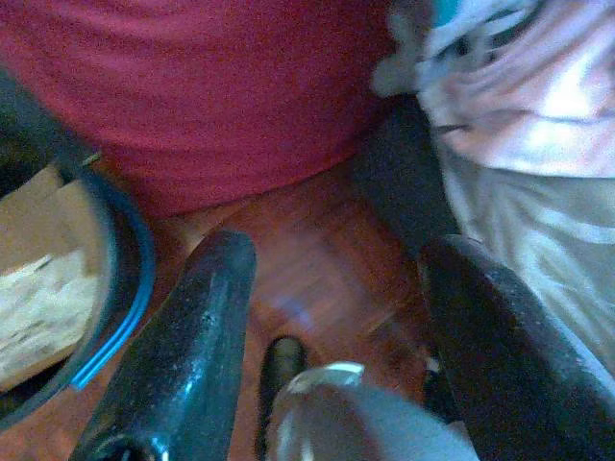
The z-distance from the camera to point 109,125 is thirty-two centimetres.
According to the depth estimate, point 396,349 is sixty-four centimetres from the camera.
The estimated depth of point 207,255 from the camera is eight centimetres.
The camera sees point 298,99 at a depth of thirty-seven centimetres.
